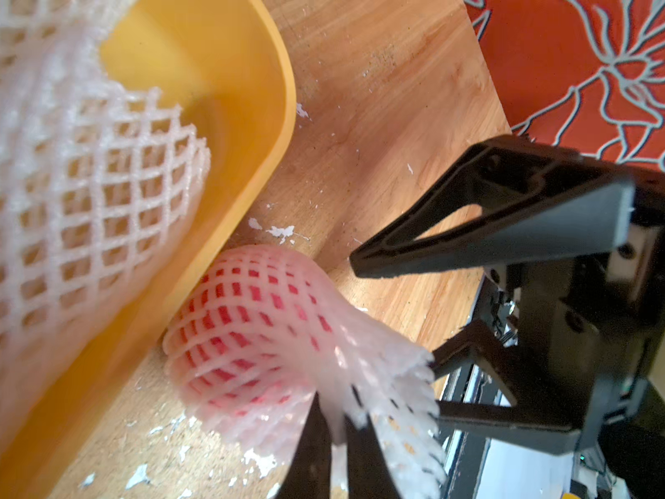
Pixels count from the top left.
**Point column 123, row 192 is how far from the camera, in inches? A rough figure will do.**
4 inches

**For the log: distance between point column 166, row 442 and point column 464, row 114, in inches? A rough figure will do.**
17 inches

**Give the depth of point column 369, row 53 relative to the camera. (Unit: inches) A rough figure will do.**
10 inches

**Need the closer of point column 140, row 132 and point column 464, row 114 to the camera.**
point column 140, row 132

**Give the depth of point column 166, row 442 relative to the camera. (Unit: inches) A rough figure will do.**
6 inches

**Give me the range from the camera to point column 61, row 152. (Unit: inches) A rough figure will do.**
3 inches

